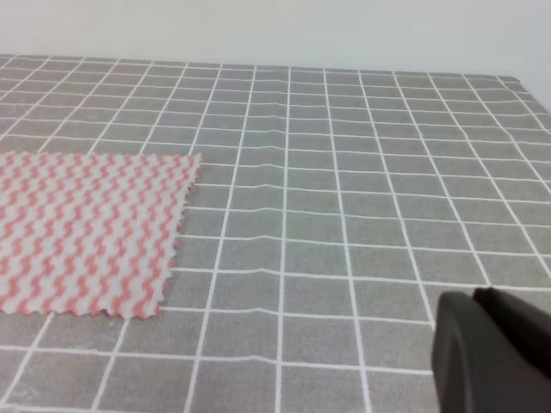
- the surface at x=114, y=324 observed depth (centimeters): 32
- farther from camera (the towel at x=85, y=231 vs the surface at x=473, y=197): surface at x=473, y=197
- estimated depth of the surface at x=234, y=308 (centimeters): 34
- the surface at x=359, y=152 to the towel at x=85, y=231 straight line (centimeters): 28
- the surface at x=234, y=308 to the surface at x=496, y=236 straight line (centimeters): 22
- camera range to the surface at x=359, y=152 (centimeters): 53
